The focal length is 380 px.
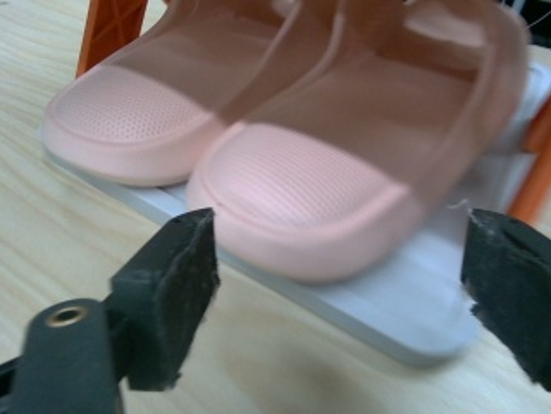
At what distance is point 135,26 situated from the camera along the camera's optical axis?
0.773ft

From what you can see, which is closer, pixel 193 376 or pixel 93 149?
pixel 193 376

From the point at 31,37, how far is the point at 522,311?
387mm

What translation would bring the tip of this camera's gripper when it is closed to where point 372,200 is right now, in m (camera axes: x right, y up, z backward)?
(0.017, 0.009, -0.022)

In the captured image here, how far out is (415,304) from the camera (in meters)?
0.134

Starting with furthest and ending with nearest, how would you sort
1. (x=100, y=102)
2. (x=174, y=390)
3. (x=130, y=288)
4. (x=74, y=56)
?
(x=74, y=56), (x=100, y=102), (x=174, y=390), (x=130, y=288)

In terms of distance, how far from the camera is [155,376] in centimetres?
6.9

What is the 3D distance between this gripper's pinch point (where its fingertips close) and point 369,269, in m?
0.043

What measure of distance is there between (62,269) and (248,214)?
9.0cm

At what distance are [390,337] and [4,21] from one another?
1.328 feet

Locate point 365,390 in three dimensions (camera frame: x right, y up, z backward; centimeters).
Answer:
(3.1, -6.3, -12.6)

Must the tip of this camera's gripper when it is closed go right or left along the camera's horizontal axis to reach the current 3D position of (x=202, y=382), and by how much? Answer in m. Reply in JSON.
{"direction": "left", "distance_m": 0.043}

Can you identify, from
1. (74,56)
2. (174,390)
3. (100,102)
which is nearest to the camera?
(174,390)

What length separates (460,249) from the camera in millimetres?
150

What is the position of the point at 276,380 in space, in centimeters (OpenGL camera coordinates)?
(0.1, -6.0, -13.0)

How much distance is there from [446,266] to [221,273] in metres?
0.093

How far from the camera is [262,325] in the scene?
0.144 metres

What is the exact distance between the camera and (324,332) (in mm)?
141

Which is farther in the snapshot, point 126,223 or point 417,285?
point 126,223

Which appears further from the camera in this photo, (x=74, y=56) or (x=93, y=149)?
(x=74, y=56)

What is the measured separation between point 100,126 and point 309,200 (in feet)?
0.319

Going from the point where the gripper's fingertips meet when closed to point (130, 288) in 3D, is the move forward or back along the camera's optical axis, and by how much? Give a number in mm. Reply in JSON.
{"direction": "back", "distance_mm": 45}

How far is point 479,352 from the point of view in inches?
5.23

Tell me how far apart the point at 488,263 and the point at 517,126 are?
0.174 metres

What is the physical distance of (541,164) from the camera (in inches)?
4.74

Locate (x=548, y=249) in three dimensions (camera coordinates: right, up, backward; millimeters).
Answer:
(54, -8, -70)

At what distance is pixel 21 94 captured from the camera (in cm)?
26.1
